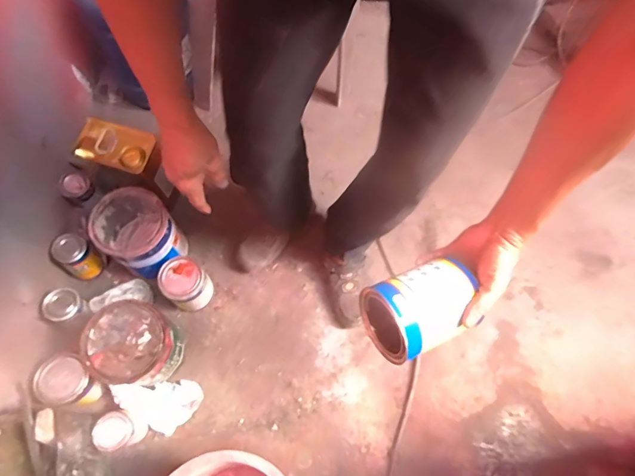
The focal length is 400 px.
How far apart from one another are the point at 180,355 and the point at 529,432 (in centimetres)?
82.0

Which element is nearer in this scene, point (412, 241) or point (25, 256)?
point (25, 256)

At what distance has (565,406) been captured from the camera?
3.111 feet

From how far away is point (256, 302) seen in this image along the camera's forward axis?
1.049 meters

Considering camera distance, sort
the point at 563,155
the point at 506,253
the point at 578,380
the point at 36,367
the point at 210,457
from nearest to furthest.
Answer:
the point at 563,155
the point at 506,253
the point at 210,457
the point at 36,367
the point at 578,380

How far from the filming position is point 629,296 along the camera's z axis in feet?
3.541

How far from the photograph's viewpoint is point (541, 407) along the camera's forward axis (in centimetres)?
92.6

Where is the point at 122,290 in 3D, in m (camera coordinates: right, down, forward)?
(-0.460, 0.123, 0.931)

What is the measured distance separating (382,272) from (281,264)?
10.75 inches

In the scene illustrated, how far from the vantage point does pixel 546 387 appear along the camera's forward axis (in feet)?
3.166

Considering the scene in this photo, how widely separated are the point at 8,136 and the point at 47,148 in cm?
10.5

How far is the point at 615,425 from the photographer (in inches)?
36.30

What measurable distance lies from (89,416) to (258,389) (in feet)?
1.171

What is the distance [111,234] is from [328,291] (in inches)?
21.81

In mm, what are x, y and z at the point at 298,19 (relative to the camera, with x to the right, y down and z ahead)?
(-28, -318, 578)

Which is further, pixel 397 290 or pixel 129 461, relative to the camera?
pixel 129 461

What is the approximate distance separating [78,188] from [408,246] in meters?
0.869

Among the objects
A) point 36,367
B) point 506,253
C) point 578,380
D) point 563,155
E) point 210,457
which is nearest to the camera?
point 563,155

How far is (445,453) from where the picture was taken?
88.3 centimetres

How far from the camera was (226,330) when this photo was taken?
1.013 m

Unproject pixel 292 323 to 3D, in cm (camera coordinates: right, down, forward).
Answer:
(-6.6, 22.1, 102.9)

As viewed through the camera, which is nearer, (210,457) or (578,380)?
(210,457)

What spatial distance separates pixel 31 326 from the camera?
0.836 metres
